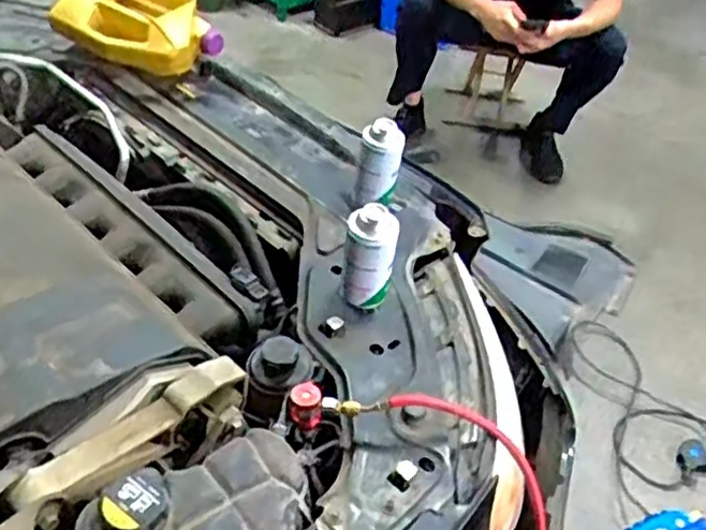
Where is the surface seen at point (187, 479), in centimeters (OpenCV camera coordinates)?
(-15.1, 19.5, 65.6)

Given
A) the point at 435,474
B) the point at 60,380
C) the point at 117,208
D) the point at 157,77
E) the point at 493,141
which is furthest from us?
the point at 493,141

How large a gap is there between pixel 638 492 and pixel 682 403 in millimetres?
274

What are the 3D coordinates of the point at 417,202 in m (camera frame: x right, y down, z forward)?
(0.108, -0.104, 1.196)

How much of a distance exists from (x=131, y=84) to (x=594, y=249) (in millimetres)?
1362

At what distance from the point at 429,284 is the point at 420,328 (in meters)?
0.106

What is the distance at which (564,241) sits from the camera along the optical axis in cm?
211.3

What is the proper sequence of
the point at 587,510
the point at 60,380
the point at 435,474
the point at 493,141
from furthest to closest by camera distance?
1. the point at 493,141
2. the point at 587,510
3. the point at 435,474
4. the point at 60,380

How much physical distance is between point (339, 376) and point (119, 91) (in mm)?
791

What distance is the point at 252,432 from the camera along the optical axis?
71.8 centimetres

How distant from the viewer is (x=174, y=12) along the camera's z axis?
147.6cm

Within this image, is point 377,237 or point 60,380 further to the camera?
point 377,237

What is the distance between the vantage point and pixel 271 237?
109.9 cm

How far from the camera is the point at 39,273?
0.830 m

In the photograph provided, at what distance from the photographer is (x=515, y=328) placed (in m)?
1.377

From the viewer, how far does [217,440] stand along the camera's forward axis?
2.478ft

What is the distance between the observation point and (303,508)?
712 mm

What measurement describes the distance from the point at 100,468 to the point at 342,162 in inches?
27.16

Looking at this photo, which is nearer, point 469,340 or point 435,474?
point 435,474

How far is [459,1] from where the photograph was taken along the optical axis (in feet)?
7.265

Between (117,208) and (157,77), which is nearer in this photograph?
(117,208)

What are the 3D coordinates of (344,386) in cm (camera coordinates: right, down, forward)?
(-1.0, 14.8, 87.3)

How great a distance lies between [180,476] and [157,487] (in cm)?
2.4
